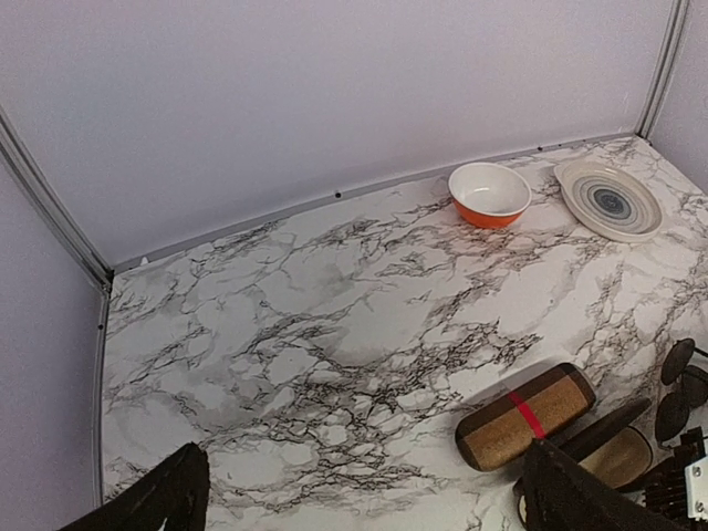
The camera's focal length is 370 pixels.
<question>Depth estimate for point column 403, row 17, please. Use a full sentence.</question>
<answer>From where the picture was taken, point column 403, row 17 is about 42.0 cm away.</answer>
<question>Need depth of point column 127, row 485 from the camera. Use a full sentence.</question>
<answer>From the lens, point column 127, row 485 is about 32.3 cm away.</answer>
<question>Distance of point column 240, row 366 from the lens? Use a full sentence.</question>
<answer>Point column 240, row 366 appears at a camera distance of 41.4 cm.</answer>
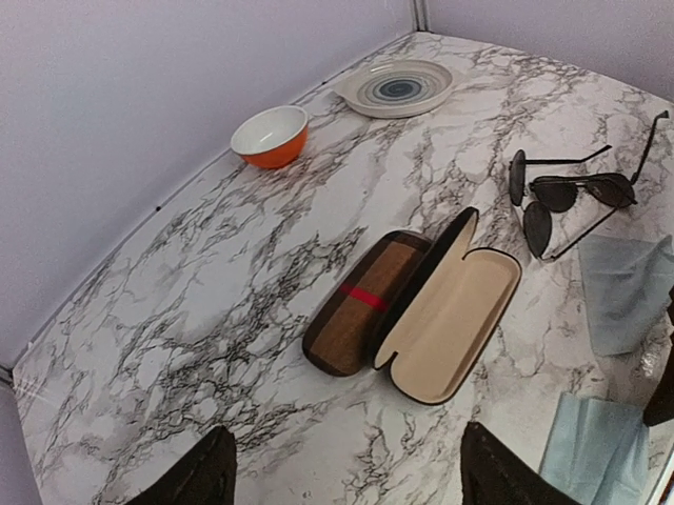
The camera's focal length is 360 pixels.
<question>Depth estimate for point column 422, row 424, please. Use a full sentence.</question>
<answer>From where the picture was taken, point column 422, row 424 is about 26.1 cm away.</answer>
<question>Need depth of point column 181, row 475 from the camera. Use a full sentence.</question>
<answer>From the lens, point column 181, row 475 is about 6.5 cm away.</answer>
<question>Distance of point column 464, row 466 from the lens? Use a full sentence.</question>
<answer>Point column 464, row 466 appears at a camera distance of 8.7 cm.</answer>
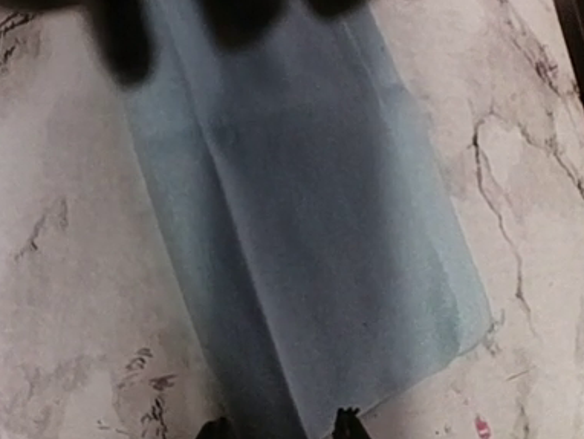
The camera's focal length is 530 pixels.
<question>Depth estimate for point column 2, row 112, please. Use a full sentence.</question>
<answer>From where the picture was taken, point column 2, row 112 is about 9.8 cm away.</answer>
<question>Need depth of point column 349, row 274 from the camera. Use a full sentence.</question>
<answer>From the lens, point column 349, row 274 is about 11.9 cm away.</answer>
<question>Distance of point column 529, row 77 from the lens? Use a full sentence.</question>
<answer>Point column 529, row 77 appears at a camera distance of 15.4 cm.</answer>
